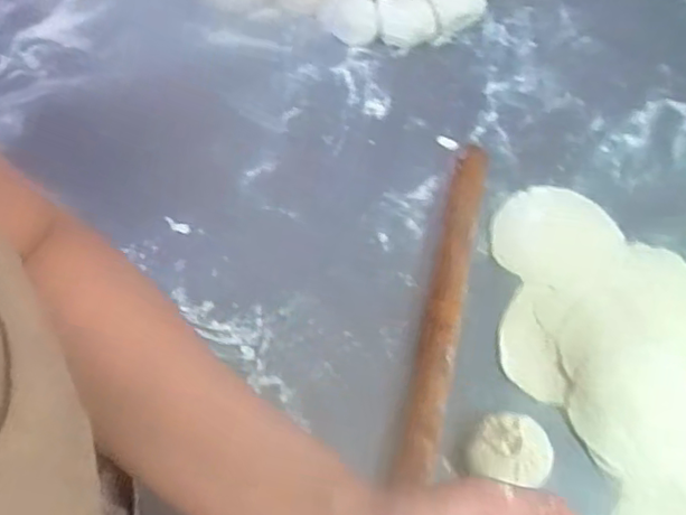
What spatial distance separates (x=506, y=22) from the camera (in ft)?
2.510

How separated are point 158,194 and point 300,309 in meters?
0.176

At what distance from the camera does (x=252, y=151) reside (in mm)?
676

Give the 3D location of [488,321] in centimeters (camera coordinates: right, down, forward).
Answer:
(12.8, 5.8, 60.2)

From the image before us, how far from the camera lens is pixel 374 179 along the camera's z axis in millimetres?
671

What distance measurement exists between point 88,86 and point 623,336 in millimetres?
575

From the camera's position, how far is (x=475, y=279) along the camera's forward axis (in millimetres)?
620

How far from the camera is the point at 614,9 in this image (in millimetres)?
769

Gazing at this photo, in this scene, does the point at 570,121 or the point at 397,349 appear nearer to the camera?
the point at 397,349

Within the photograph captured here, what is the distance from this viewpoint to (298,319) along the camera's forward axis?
1.978 ft

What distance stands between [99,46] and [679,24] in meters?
0.631

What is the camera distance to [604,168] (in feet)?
2.228

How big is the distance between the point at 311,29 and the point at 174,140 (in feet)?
0.641

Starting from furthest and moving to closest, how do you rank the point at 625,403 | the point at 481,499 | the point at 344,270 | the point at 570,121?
the point at 570,121, the point at 344,270, the point at 625,403, the point at 481,499

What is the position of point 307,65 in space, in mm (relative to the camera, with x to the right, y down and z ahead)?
(-38, -200, 726)

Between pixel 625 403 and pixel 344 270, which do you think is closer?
pixel 625 403

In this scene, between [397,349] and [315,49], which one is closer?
[397,349]

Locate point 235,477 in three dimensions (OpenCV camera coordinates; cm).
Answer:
(-4.4, 9.0, 27.1)

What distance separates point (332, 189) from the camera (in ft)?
2.170

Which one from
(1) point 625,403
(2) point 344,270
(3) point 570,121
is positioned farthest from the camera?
(3) point 570,121

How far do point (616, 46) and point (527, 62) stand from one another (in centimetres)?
9.7

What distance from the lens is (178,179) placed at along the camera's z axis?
0.652 meters

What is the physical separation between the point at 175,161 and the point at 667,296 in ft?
1.553
